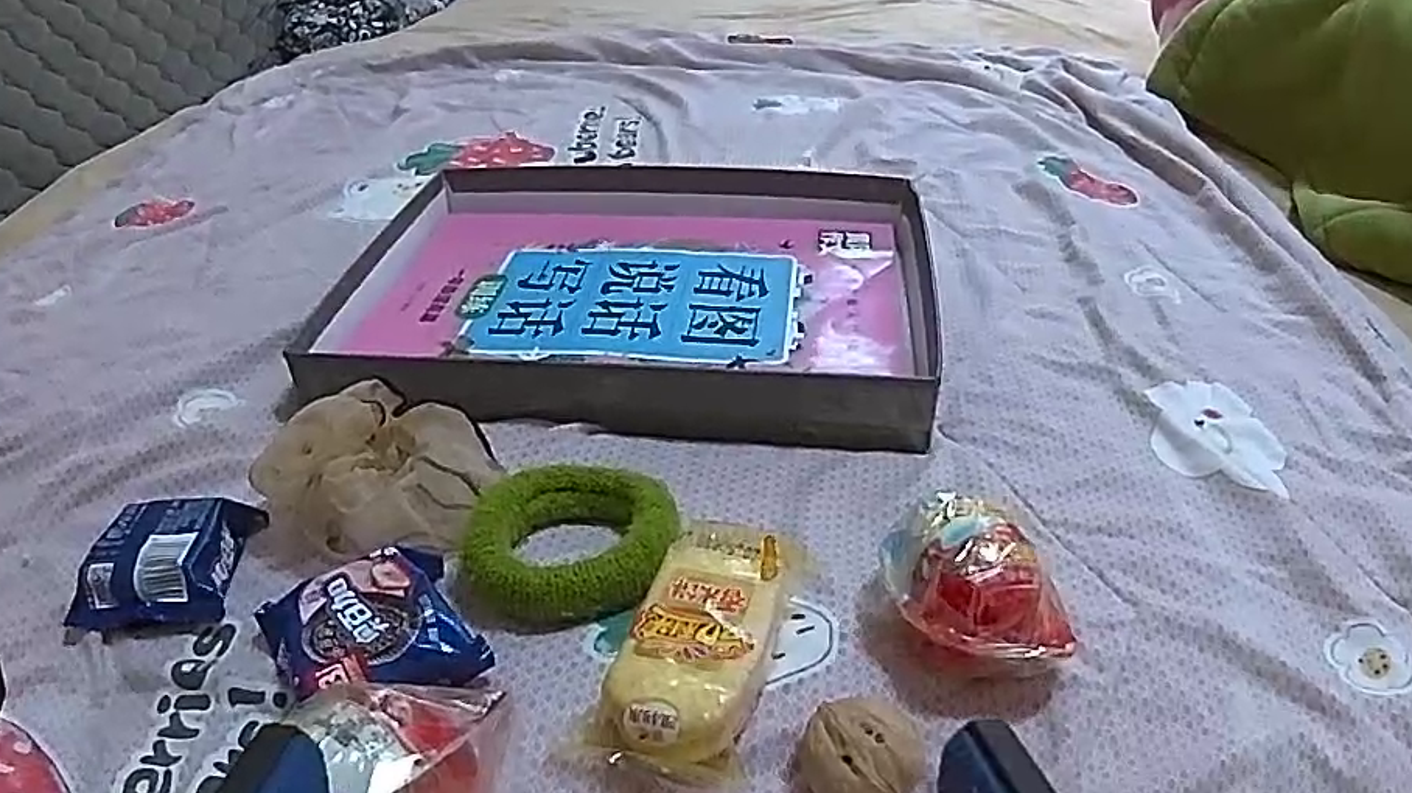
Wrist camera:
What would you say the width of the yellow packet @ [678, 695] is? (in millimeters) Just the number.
41

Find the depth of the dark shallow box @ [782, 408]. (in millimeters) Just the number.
397

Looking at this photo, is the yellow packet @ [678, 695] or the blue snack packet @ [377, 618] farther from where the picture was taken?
blue snack packet

